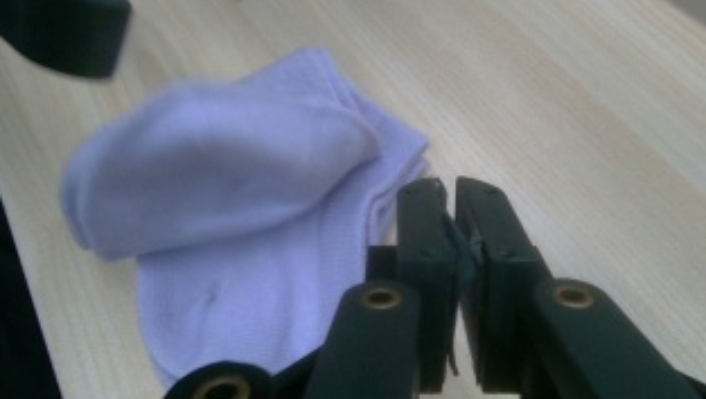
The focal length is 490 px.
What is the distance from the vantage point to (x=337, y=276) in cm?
13.9

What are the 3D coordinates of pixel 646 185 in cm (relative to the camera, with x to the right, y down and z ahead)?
(9.2, -0.4, 14.5)

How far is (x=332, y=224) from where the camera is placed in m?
0.149

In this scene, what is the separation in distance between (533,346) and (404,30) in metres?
0.151

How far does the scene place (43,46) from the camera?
0.085 m

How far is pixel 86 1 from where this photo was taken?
8.0 cm

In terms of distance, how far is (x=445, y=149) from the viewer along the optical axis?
0.533 ft

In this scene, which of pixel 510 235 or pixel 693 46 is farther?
pixel 693 46

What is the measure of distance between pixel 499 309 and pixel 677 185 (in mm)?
112

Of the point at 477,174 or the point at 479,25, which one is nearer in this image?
the point at 477,174

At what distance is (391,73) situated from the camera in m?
0.180

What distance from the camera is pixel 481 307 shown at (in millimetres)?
70

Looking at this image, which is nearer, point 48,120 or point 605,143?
point 605,143

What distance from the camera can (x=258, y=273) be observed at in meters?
0.147

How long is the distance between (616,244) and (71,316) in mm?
167

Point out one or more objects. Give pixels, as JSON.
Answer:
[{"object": "sock", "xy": [228, 194]}]

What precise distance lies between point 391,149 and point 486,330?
0.321 feet

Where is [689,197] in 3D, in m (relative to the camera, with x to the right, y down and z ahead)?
(0.104, -0.001, 0.141)
